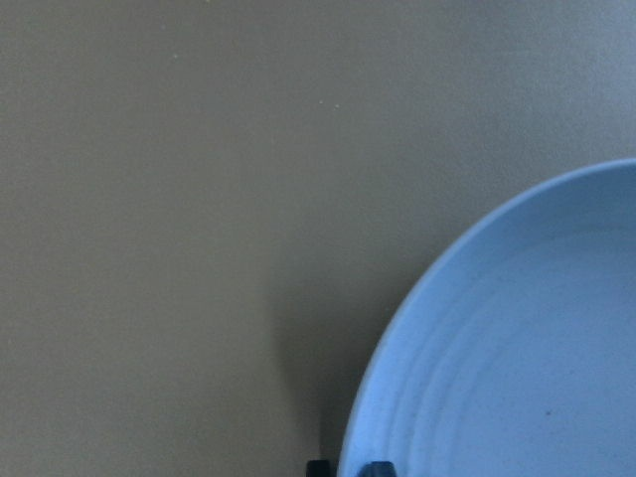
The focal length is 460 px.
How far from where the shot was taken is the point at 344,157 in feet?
0.557

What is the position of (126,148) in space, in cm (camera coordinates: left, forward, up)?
(6.6, 16.0, 3.2)

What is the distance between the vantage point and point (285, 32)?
170mm

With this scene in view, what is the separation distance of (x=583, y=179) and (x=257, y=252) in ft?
0.372

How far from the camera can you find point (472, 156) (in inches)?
6.94

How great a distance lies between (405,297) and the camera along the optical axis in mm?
169

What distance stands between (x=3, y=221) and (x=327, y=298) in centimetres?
11.2

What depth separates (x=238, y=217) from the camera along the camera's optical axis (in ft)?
0.536

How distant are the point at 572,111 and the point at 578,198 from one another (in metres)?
0.045

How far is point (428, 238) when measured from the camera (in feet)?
0.564

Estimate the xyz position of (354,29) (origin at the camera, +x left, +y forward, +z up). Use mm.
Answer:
(-13, 173, 80)

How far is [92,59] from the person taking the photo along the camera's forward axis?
0.527 feet

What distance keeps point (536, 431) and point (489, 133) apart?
0.363 ft

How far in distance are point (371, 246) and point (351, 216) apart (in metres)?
0.013

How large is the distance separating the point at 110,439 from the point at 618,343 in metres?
0.182

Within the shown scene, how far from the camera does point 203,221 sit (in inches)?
6.37

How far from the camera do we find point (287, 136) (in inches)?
6.60

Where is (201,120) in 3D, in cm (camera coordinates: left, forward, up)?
(4.2, 16.4, 4.3)
